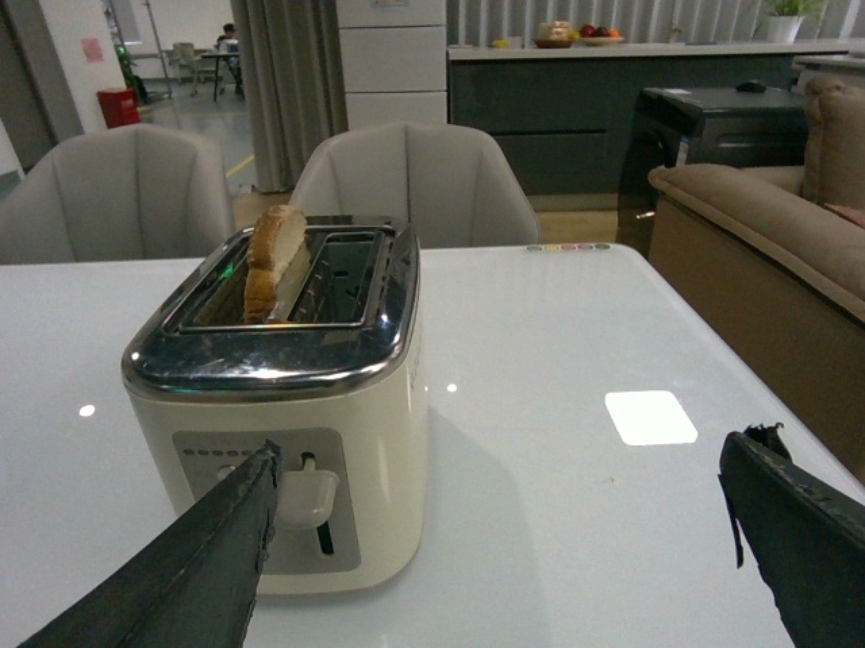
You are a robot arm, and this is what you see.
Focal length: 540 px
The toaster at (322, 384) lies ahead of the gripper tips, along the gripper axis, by 0.129 m.
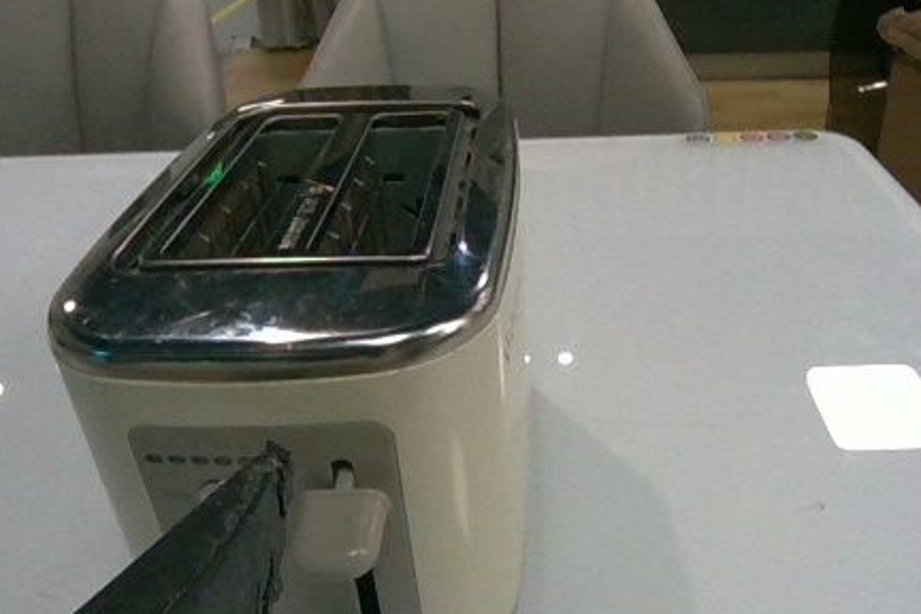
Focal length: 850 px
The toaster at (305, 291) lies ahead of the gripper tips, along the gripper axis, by 0.154 m.
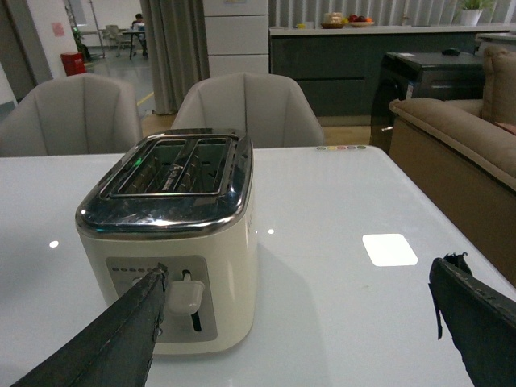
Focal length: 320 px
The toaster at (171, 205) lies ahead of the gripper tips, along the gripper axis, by 0.154 m.
